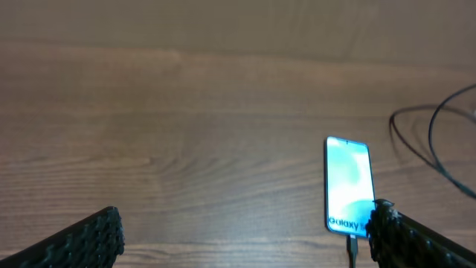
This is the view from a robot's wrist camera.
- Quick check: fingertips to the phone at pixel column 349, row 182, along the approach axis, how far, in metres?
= 0.232
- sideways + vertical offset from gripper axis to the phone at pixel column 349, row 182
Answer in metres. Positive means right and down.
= [+0.173, +0.159]
